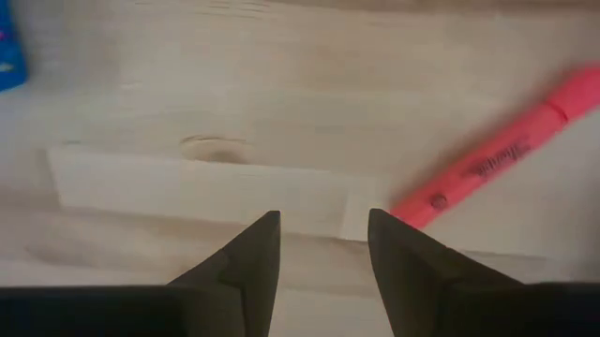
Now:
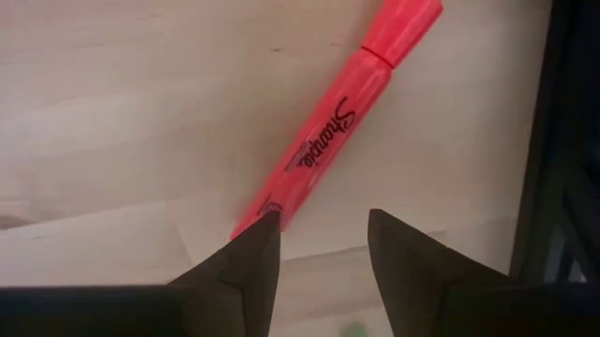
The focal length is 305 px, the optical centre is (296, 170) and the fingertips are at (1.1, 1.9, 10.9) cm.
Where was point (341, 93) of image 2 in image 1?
[524, 131]
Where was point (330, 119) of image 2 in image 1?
[509, 147]
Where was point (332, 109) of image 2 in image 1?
[512, 140]
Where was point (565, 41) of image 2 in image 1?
out of view
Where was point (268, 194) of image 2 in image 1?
[438, 189]
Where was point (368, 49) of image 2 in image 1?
[553, 104]
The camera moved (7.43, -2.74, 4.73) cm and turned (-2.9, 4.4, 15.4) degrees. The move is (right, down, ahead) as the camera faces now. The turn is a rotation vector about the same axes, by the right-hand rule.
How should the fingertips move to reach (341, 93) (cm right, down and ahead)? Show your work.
Match in image 1: (524, 131)
Lens distortion: small
With the camera's turn undone = (524, 131) rotated by (2.9, -4.4, -15.4) degrees = (473, 64)
Disparity in x = 473 - 341 = 132 px
Pixels from centre = 473 - 296 = 177 px
Depth = (focal length · move right - pixels from centre · move ahead) / disparity = (305 · 7.43 - 177 · 4.73) / 132 = (2266.15 - 837.21) / 132 = 1428.94 / 132 = 10.8 cm
Right of the camera = (x - centre x) · depth / focal length = (341 - 296) · 10.8 / 305 = 1.6 cm
Down from the camera = (y - centre y) · depth / focal length = (93 - 170) · 10.8 / 305 = -2.7 cm
Offset = (right, down, depth) - fingertips = (1.6, -2.7, 10.8) - (1.1, 1.9, 10.9) = (0.5, -4.6, -0.1) cm
If I closed now, would that point be between the fingertips? no
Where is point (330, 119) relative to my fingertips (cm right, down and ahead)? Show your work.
Match in image 1: (509, 147)
Lens distortion: small
With the camera's turn undone = (509, 147) rotated by (2.9, -4.4, -15.4) degrees = (463, 82)
Disparity in x = 463 - 330 = 133 px
Pixels from centre = 463 - 296 = 167 px
Depth = (focal length · move right - pixels from centre · move ahead) / disparity = (305 · 7.43 - 167 · 4.73) / 133 = (2266.15 - 789.91) / 133 = 1476.24 / 133 = 11.1 cm
Right of the camera = (x - centre x) · depth / focal length = (330 - 296) · 11.1 / 305 = 1.2 cm
Down from the camera = (y - centre y) · depth / focal length = (119 - 170) · 11.1 / 305 = -1.9 cm
Offset = (right, down, depth) - fingertips = (1.2, -1.9, 11.1) - (1.1, 1.9, 10.9) = (0.1, -3.8, 0.2) cm
If I closed now, would that point be between the fingertips? no
